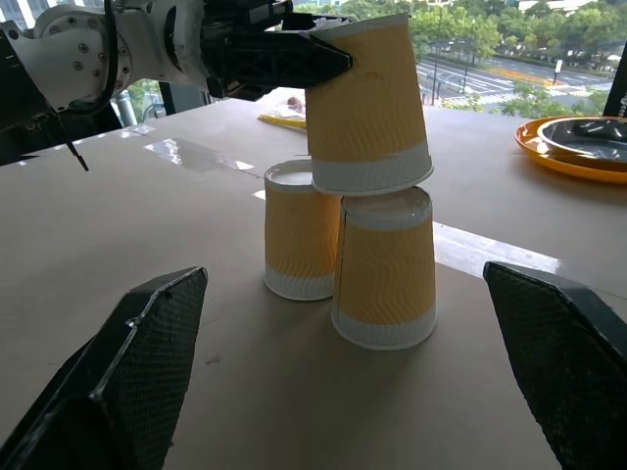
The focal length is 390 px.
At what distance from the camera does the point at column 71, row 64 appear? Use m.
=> The point at column 71, row 64 sits about 0.241 meters away.
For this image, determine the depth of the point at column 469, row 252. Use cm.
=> Its depth is about 31.0 centimeters.
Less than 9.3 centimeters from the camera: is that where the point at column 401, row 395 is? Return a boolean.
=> False
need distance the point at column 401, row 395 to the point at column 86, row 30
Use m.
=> About 0.284 meters, straight-line.
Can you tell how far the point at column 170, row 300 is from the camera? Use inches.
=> About 3.1 inches from the camera.
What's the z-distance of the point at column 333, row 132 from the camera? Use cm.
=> 20.8 centimeters from the camera.
